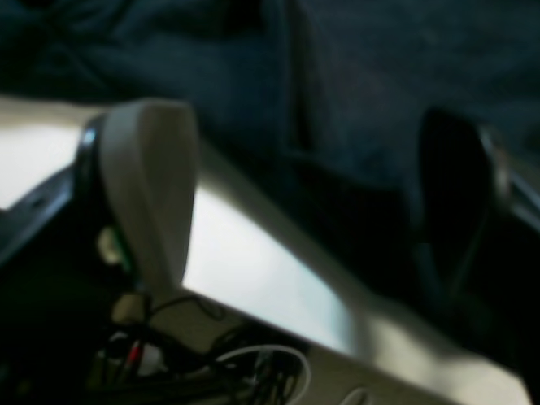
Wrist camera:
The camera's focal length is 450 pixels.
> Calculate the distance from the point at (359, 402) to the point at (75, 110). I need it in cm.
70.8 centimetres
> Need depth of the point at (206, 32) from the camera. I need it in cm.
18.6 centimetres
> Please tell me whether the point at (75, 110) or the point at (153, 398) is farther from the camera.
The point at (153, 398)
